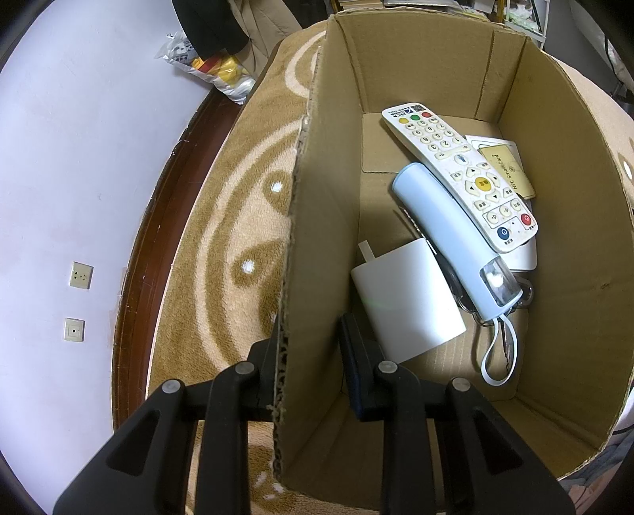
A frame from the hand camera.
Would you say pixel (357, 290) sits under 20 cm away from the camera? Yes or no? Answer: yes
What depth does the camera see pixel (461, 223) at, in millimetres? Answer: approx. 123 mm
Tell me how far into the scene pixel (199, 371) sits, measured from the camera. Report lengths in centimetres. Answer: approx. 19.6 cm
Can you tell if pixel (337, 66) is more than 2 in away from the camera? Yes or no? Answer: yes
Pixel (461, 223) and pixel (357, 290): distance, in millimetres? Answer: approx. 74 mm
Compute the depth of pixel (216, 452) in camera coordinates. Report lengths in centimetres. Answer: approx. 4.1 cm
